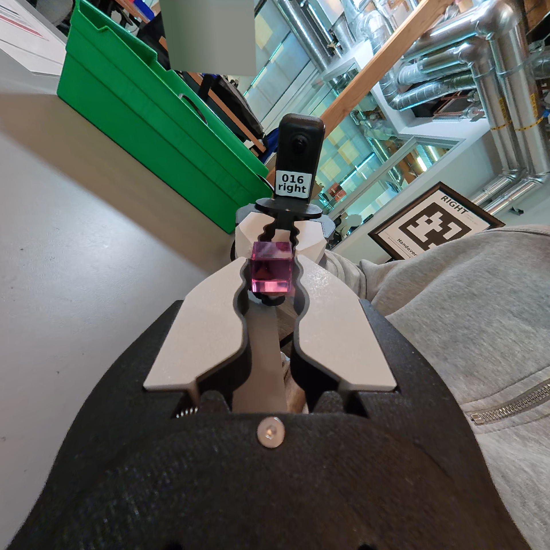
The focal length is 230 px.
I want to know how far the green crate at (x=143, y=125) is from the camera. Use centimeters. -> The z-distance from the camera to the green crate at (x=143, y=125) is 29.2 cm.
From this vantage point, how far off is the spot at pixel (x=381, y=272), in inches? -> From where the picture was taken, the spot at pixel (x=381, y=272) is about 15.3 in away.
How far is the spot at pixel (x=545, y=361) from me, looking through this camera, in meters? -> The spot at pixel (x=545, y=361) is at a depth of 0.179 m.
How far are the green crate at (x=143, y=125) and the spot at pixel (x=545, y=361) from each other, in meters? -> distance from the green crate at (x=143, y=125) to the spot at pixel (x=545, y=361) is roughly 0.470 m
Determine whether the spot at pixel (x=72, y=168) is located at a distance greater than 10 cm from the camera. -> yes
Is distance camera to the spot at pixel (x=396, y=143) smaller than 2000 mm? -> no
